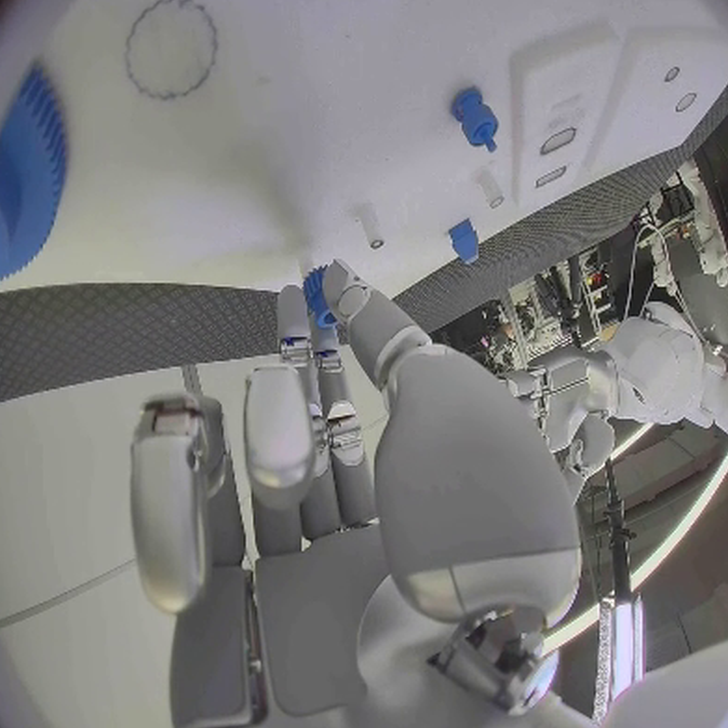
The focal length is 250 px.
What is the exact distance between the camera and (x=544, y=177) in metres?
0.132

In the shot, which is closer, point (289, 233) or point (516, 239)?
point (289, 233)

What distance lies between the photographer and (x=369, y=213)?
0.427ft

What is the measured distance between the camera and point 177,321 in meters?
0.150

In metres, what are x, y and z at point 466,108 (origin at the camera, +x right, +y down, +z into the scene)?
(0.039, -0.084, 0.078)

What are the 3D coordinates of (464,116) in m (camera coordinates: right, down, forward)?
(0.039, -0.082, 0.080)

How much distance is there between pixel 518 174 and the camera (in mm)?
125

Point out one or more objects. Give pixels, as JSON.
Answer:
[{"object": "blue gear", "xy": [13, 175]}]

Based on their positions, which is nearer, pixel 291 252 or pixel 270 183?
pixel 270 183

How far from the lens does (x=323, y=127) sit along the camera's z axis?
0.252 feet

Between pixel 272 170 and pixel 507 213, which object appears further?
pixel 507 213

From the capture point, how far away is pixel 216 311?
0.167 m

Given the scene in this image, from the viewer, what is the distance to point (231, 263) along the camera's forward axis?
125 millimetres

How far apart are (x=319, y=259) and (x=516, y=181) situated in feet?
0.463

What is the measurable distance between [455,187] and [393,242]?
0.185 ft

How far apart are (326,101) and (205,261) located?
86 mm

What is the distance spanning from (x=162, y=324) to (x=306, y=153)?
0.135 metres

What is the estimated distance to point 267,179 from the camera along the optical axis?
3.46 inches
